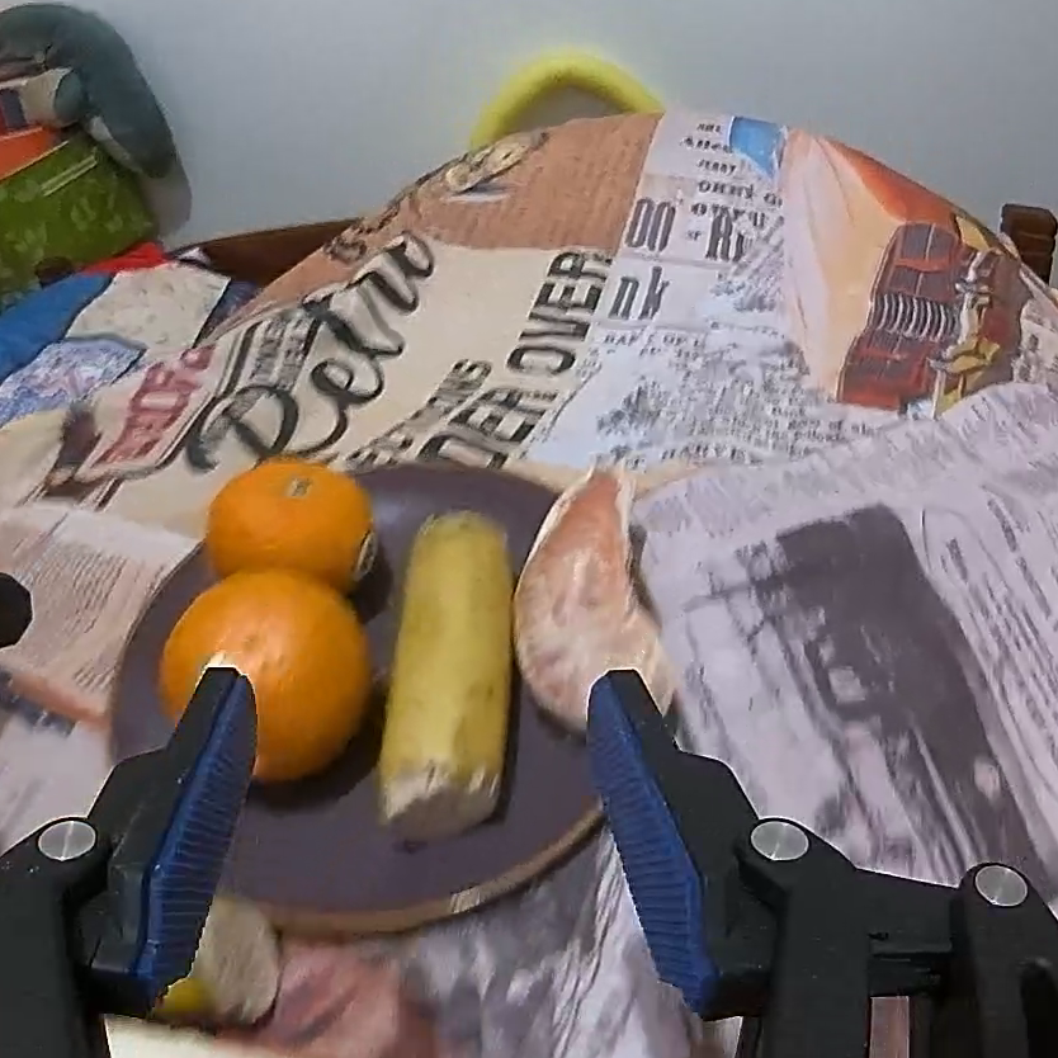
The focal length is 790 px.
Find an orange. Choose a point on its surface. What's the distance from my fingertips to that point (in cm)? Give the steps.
Where the fingertips would meet: pixel (423, 717), depth ≈ 12.9 cm
Orange: pixel (280, 629), depth ≈ 22.8 cm
Forward = object depth - fingertip depth = 22.8 - 12.9 = 9.9 cm
Right of the fingertips ≈ -4.1 cm
Down from the fingertips ≈ 0.1 cm
Total distance = √(forward² + right² + down²) = √(9.9² + (-4.1)² + 0.1²) = 10.7 cm
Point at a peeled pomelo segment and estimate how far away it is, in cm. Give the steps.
Pixel: (582, 623)
Opposite edges: (514, 616), (637, 590)
Apparent size = √((637 - 514)² + (616 - 590)²) = 126 px
True size ≈ 4.0 cm
Distance = focal length · true size / apparent size = 790 · 4.0 / 126 = 25.1 cm
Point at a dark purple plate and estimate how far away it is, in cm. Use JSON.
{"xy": [315, 858], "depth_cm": 22.1}
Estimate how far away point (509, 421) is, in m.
0.409
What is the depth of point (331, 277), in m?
0.652
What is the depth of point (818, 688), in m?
0.226
